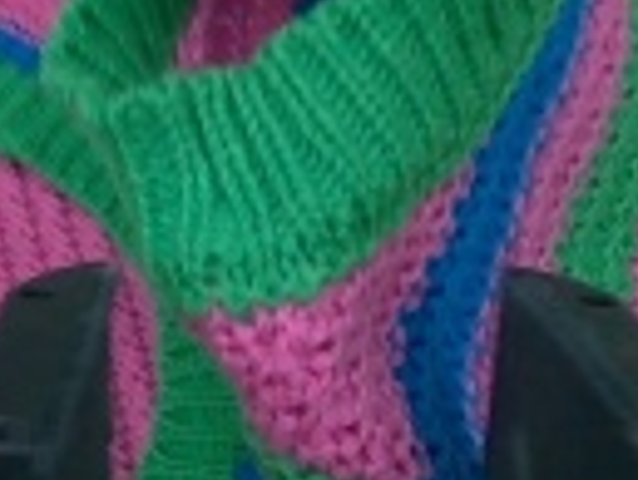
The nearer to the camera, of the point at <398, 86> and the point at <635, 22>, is the point at <398, 86>.
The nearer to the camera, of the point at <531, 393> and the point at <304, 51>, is the point at <531, 393>.
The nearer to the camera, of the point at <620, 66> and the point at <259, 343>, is the point at <259, 343>.
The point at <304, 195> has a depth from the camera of 4.7 inches.
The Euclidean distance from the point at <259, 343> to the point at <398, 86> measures 1.3 inches.
